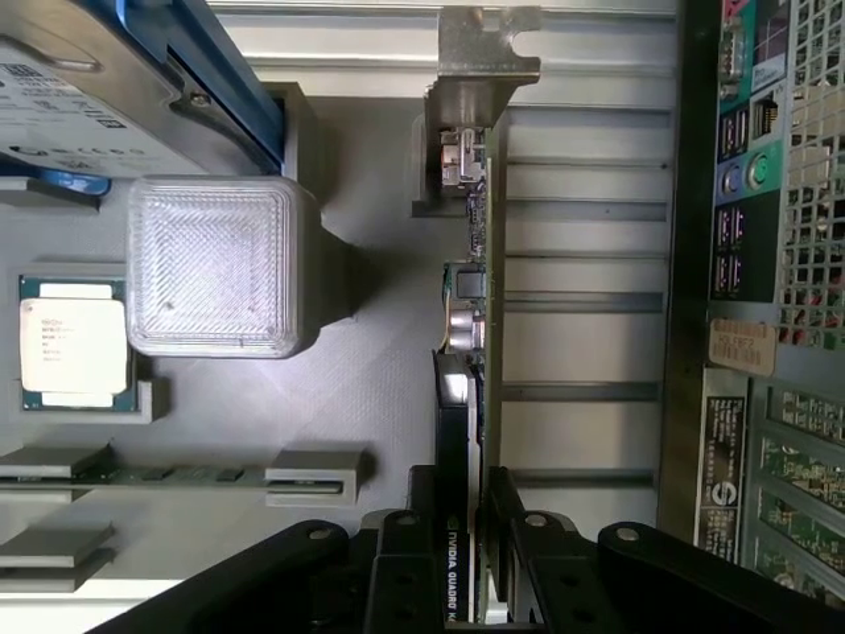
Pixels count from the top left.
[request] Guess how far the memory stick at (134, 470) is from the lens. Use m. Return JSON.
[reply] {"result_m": 0.215}
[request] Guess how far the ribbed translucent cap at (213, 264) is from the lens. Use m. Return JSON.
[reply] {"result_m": 0.080}
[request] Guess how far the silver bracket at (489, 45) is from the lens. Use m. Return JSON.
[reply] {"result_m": 0.118}
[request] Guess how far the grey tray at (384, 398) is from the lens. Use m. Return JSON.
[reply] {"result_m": 0.221}
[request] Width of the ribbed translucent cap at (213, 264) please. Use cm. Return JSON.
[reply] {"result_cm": 3.0}
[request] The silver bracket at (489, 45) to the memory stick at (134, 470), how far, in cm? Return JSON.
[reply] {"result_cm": 20.8}
